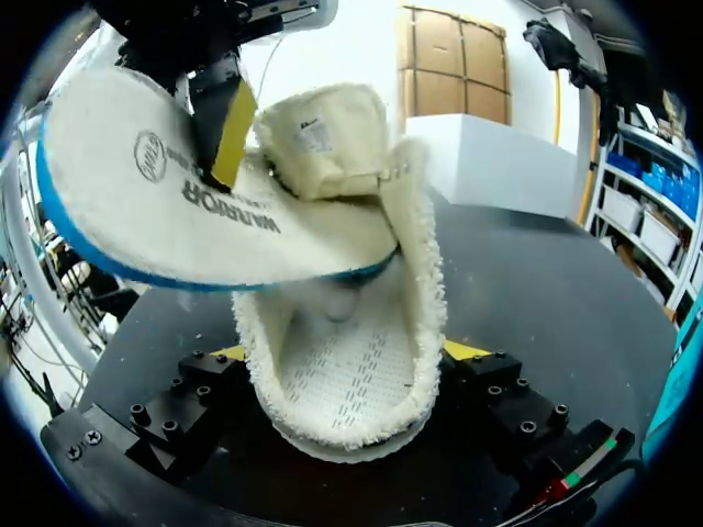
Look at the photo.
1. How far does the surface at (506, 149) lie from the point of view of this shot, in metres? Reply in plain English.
The camera is separated from the surface at (506, 149) by 0.274 m.
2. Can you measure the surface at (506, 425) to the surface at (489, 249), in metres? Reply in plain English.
The vector from the surface at (506, 425) to the surface at (489, 249) has a length of 0.207 m.
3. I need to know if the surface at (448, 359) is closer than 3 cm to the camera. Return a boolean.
false
